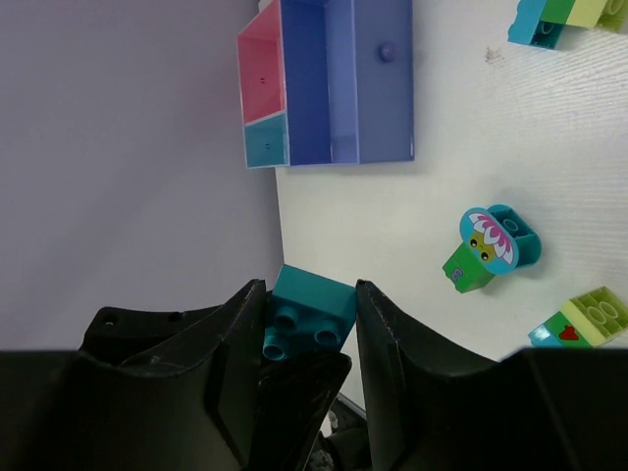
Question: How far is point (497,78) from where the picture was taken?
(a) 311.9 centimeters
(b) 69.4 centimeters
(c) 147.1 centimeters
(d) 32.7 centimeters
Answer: (d)

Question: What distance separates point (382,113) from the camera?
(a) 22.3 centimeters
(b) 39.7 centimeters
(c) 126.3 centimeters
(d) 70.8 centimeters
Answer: (b)

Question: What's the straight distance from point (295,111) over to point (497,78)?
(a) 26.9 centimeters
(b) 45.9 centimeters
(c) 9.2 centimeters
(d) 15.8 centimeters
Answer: (a)

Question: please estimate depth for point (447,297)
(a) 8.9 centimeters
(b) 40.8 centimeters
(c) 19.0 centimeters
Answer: (b)

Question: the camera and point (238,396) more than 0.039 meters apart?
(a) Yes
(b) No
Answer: (a)

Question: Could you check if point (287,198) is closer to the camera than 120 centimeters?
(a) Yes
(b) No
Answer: (a)

